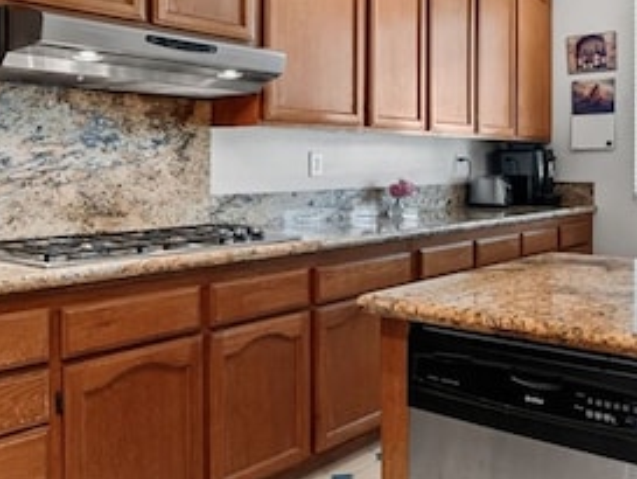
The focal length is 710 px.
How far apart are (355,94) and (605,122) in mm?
1861

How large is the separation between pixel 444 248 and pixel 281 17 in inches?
48.3

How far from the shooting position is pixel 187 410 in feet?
7.76

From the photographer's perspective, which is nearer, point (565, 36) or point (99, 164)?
point (99, 164)

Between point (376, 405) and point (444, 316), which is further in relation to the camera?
point (376, 405)

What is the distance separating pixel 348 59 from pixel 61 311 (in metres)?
1.59

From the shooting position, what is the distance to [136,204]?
282 cm

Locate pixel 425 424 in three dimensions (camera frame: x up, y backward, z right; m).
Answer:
(-0.38, -1.49, 0.23)

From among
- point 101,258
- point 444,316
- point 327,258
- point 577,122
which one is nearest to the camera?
point 444,316

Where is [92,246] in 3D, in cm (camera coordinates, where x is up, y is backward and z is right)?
(-1, -235, -66)

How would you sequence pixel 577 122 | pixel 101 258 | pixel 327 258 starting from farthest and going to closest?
pixel 577 122, pixel 327 258, pixel 101 258

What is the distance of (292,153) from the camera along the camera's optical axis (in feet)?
10.9

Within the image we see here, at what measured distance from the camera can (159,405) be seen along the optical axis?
2.29 meters

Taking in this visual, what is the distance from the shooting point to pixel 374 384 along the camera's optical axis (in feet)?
9.76

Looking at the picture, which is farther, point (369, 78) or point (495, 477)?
point (369, 78)

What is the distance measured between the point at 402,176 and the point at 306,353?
4.87 feet

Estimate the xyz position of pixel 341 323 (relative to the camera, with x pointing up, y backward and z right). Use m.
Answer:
(-0.31, -2.78, 0.11)

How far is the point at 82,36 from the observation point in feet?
6.84

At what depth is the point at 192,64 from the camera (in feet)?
7.72

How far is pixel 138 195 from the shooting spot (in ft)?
9.26

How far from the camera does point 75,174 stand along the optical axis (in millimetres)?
2656

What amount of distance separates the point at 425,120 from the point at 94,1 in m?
1.67

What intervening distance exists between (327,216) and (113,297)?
1497mm
